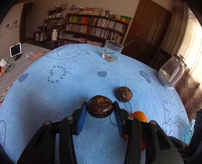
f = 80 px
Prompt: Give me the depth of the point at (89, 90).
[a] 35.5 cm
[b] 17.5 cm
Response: [b]

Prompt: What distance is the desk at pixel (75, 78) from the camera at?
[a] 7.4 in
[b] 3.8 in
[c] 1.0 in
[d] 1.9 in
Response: [a]

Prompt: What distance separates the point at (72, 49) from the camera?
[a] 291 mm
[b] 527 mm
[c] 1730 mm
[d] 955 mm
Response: [a]

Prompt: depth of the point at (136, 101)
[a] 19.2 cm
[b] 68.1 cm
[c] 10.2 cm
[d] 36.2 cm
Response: [a]

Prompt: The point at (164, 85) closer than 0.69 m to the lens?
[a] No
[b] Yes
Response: [b]

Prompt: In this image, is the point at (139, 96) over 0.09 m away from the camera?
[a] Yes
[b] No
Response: [a]

